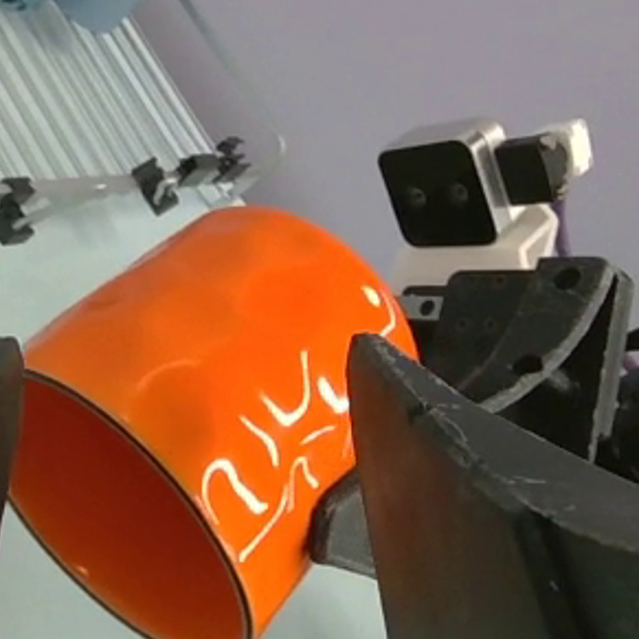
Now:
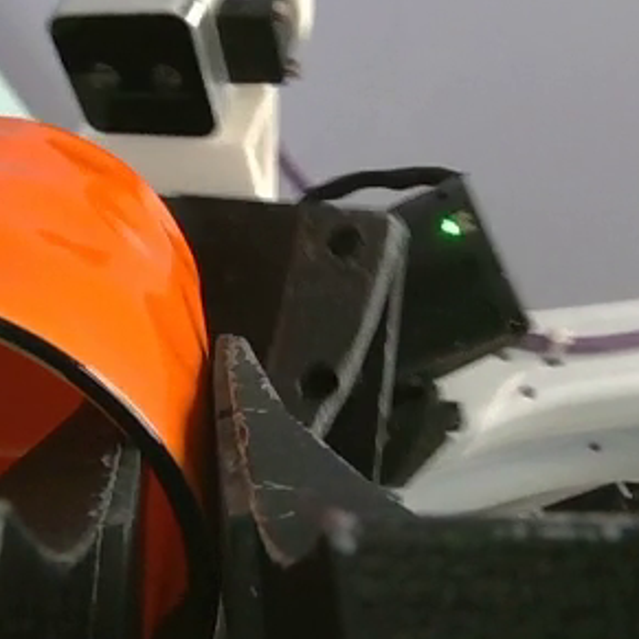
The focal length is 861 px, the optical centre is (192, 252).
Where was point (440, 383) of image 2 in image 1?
out of view
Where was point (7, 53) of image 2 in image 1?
hidden
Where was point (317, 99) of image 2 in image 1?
hidden
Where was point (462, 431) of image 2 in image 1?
out of view
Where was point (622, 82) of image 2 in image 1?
out of view
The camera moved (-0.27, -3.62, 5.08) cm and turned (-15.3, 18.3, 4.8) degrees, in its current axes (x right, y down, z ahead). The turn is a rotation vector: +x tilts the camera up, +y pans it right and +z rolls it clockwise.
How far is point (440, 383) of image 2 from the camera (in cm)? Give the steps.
Same point in image 1: out of view, so can't triangulate
Depth by eye ~ 35.4 cm
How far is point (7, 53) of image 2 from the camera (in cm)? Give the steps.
Same point in image 1: hidden, so can't triangulate
Depth by eye ~ 76.8 cm
